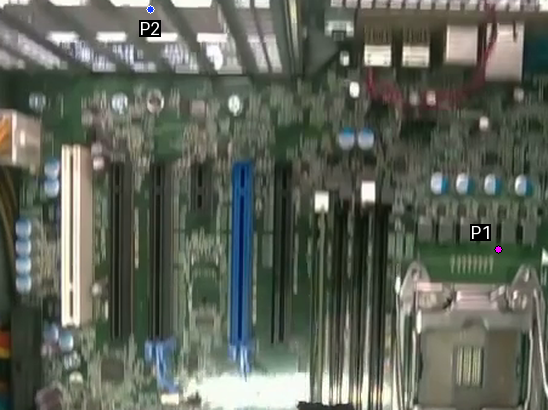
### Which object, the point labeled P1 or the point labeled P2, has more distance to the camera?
the point labeled P1

